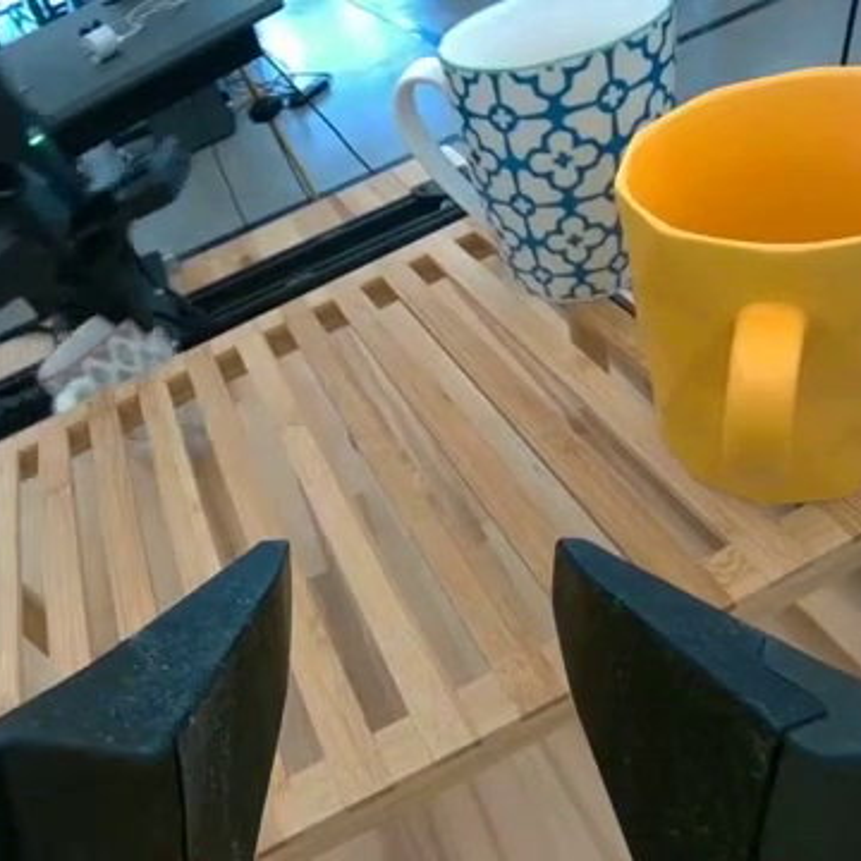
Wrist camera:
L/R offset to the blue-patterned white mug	Right by 5.3cm
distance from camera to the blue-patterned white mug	25.4cm
